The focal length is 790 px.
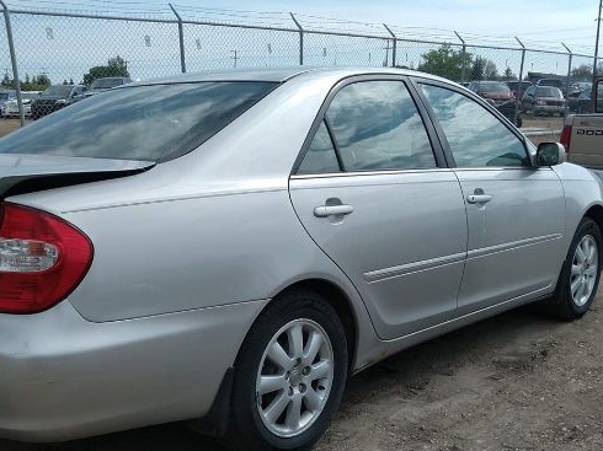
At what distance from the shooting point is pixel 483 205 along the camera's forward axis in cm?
421

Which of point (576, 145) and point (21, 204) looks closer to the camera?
point (21, 204)

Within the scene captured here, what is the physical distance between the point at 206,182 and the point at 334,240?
0.66m

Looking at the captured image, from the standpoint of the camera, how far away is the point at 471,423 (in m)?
3.69

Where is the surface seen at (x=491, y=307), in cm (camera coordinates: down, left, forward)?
(46, -106, 444)

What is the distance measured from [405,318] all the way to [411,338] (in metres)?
0.15

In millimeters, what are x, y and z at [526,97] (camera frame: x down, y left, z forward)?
(-3699, -6515, 23752)

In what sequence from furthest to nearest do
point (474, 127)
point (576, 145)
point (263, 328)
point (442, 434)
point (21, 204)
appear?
point (576, 145) → point (474, 127) → point (442, 434) → point (263, 328) → point (21, 204)

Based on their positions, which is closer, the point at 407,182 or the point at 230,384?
the point at 230,384

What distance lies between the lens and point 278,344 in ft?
10.1

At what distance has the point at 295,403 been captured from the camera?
319cm

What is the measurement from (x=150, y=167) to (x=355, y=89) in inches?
50.7

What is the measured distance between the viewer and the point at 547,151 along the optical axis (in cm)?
483

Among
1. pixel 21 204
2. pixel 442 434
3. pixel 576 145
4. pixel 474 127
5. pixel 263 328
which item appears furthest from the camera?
pixel 576 145

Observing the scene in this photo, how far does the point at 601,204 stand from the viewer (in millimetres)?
5453

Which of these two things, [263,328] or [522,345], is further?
[522,345]

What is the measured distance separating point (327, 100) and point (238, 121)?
0.53 m

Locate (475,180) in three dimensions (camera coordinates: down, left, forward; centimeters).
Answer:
(-24, -91, 424)

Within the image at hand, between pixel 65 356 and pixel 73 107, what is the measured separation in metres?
1.84

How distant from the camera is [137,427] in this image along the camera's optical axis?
2702 mm

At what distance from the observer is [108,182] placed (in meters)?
2.68

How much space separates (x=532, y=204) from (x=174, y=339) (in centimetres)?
271

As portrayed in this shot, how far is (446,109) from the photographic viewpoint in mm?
4344
